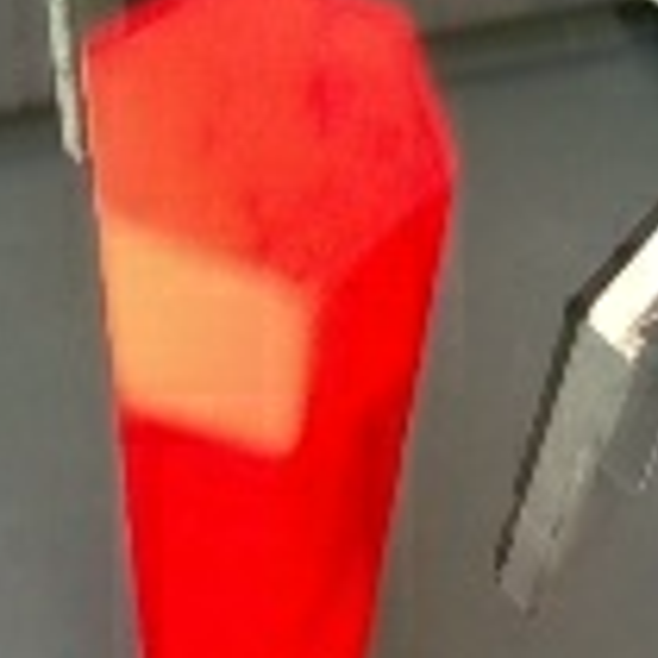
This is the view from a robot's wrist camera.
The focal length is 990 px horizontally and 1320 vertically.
> What is the distance between point (222, 473) and point (423, 379), measured point to point?
A. 114 millimetres B. 71 millimetres C. 183 millimetres
A
> Point (347, 153) and point (423, 379): which of them is farther from the lens?
A. point (423, 379) B. point (347, 153)
A
> Looking at this photo, is point (197, 34) or point (517, 429) farther from where the picture was taken?
A. point (517, 429) B. point (197, 34)
A
> what depth is point (222, 567) at
A. 151 millimetres B. 221 millimetres
A
> How far is point (191, 335) from where the picture was taken?
A. 123 millimetres B. 57 millimetres C. 27 millimetres D. 12 millimetres
A
